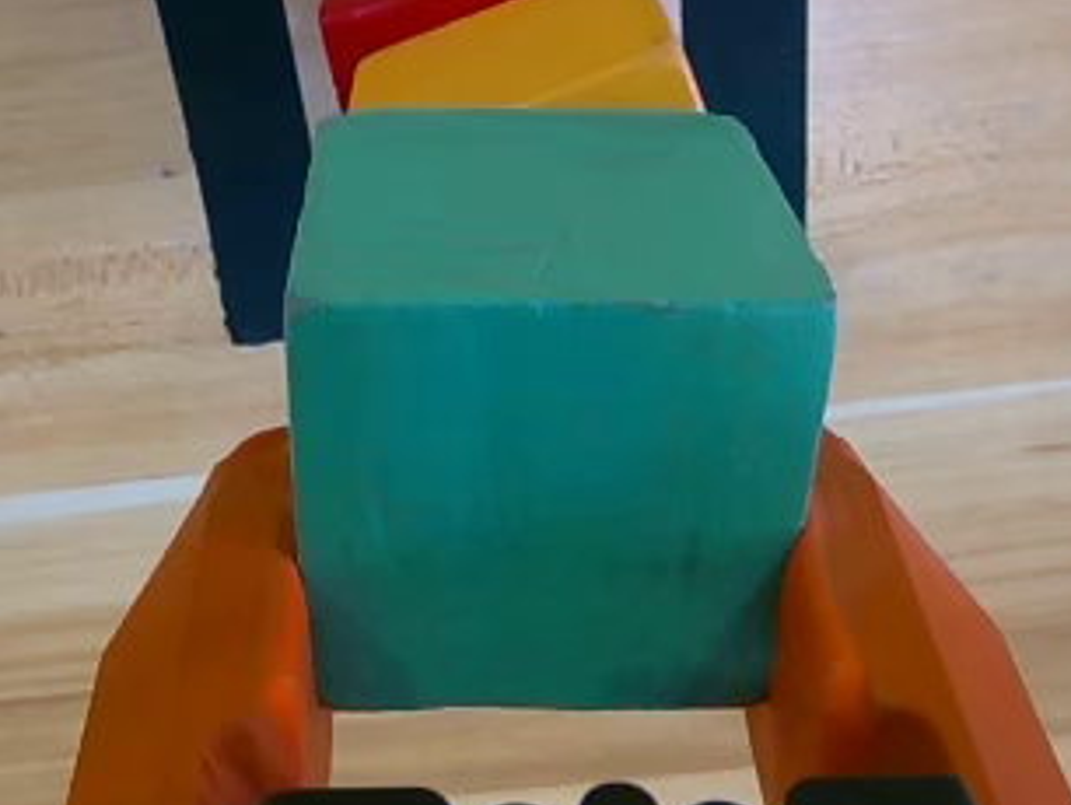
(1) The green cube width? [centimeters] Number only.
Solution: 3.9
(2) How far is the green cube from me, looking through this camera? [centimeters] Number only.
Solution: 10.1
